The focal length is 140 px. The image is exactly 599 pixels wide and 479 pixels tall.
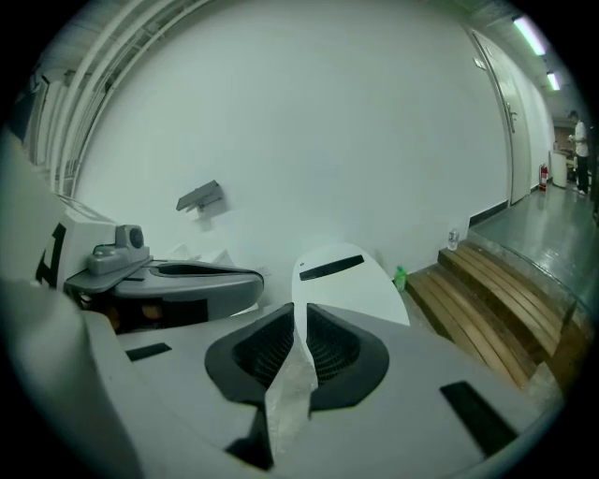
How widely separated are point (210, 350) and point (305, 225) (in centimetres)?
73.8

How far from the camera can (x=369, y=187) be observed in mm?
688

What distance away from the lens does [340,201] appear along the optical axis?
0.721 metres

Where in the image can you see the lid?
(342, 278)

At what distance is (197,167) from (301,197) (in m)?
0.620

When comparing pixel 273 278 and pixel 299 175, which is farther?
pixel 273 278

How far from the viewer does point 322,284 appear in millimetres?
570

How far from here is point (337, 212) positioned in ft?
2.437

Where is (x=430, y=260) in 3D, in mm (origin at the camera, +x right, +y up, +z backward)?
(999, -192, -844)

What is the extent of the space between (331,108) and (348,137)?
0.573 feet

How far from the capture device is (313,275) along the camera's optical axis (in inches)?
23.97

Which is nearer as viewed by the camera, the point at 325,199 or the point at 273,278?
the point at 325,199

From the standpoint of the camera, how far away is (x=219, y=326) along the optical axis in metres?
0.065

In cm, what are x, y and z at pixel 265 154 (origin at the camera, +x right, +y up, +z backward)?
(-17.0, 40.5, -64.3)

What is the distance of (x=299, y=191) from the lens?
70.8cm

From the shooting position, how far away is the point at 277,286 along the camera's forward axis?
927mm

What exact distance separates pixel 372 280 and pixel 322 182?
510 millimetres

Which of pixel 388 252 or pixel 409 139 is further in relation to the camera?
pixel 388 252
